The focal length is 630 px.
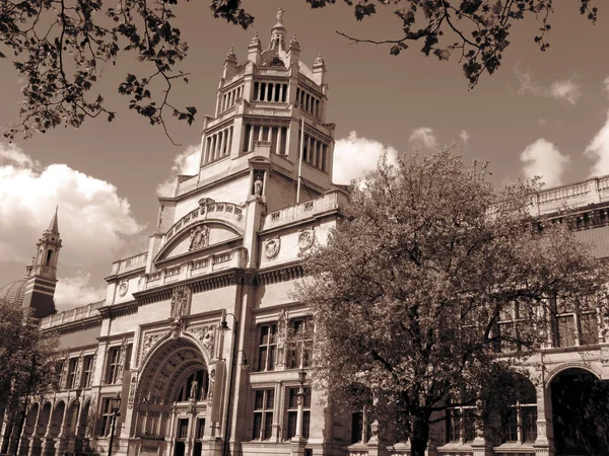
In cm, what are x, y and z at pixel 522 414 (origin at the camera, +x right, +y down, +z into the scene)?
(983, 845, 2861)

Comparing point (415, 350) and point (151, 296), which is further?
point (151, 296)

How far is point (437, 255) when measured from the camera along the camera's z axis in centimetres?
2341

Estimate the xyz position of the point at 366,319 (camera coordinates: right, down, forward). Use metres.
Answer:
(2.28, 3.35, 23.11)

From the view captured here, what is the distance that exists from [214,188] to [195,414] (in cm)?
1713

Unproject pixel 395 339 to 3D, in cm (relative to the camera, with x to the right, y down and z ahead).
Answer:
(324, 400, 2261)

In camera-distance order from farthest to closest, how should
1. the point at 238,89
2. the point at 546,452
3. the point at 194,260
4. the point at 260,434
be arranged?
the point at 238,89
the point at 194,260
the point at 260,434
the point at 546,452

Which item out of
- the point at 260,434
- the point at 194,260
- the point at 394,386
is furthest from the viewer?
the point at 194,260

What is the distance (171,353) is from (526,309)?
29.4 m

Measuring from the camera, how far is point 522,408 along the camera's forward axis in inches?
1129

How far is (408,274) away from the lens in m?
23.0

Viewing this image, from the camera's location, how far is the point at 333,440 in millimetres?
34031

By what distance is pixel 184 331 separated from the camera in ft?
144

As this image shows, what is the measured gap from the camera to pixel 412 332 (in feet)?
74.4

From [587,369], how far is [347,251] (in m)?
12.2

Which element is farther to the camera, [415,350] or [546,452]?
[546,452]

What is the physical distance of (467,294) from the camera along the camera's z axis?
22953 millimetres

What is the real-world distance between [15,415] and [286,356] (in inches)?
1364

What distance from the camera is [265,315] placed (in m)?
39.7

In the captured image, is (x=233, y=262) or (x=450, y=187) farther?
(x=233, y=262)

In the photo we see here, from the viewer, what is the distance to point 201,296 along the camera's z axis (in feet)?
142

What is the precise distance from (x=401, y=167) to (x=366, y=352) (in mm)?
7390

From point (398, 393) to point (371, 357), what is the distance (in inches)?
69.9
